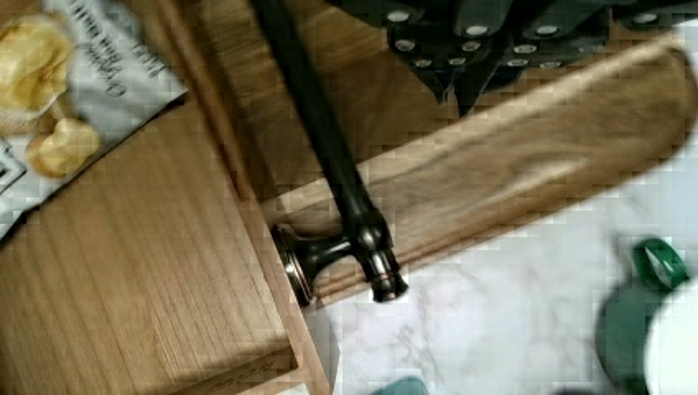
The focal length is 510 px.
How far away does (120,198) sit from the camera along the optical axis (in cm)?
36.6

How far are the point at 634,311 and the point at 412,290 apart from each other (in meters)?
0.155

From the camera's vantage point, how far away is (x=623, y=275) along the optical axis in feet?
1.280

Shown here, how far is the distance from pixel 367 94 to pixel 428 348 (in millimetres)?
200

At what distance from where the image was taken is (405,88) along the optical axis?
1.277ft

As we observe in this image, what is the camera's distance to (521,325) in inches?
15.32

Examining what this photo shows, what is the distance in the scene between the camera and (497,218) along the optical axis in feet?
1.256

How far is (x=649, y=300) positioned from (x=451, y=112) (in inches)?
7.45

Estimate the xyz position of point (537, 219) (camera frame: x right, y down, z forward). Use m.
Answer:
(0.136, 0.021, 0.382)

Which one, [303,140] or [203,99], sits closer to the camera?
[203,99]

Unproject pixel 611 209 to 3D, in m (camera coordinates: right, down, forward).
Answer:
(0.196, 0.014, 0.393)

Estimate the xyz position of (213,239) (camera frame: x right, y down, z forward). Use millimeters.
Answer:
(-103, 34, 365)

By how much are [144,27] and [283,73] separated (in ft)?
0.412

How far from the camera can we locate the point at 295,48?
1.063 ft

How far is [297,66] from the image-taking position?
322 mm

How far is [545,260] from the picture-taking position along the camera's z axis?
392 millimetres

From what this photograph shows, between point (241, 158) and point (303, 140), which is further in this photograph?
point (303, 140)

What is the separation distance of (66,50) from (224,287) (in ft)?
0.614

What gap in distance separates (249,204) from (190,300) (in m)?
0.119

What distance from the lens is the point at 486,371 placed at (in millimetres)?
387

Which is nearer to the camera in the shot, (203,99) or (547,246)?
(203,99)
